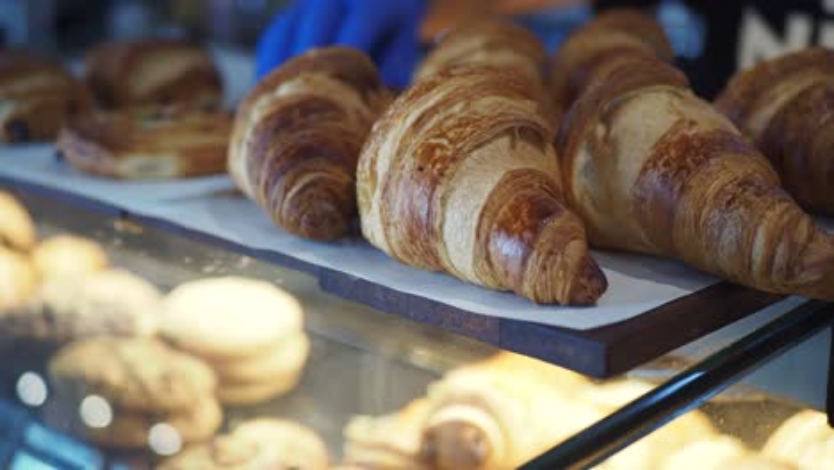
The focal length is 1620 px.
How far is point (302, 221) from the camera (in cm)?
84.4
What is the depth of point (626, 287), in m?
0.766
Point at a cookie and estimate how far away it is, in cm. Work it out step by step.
Pixel: (132, 374)
Endpoints: (50, 362), (214, 385)
Size in the image = √((214 - 50)² + (385 - 362)²) = 166 px
Physical size ≈ 7.8 cm
Distance = focal length × physical size / size in the image = 1620 × 7.8 / 166 = 76.1 cm
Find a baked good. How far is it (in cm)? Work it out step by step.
Pixel: (474, 189)
Endpoints: (394, 102), (585, 303)
Size in the image = √((585 - 394)² + (303 - 102)²) = 277 px
Physical size ≈ 13.1 cm
Distance = focal length × physical size / size in the image = 1620 × 13.1 / 277 = 76.6 cm
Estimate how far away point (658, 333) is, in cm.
71.7
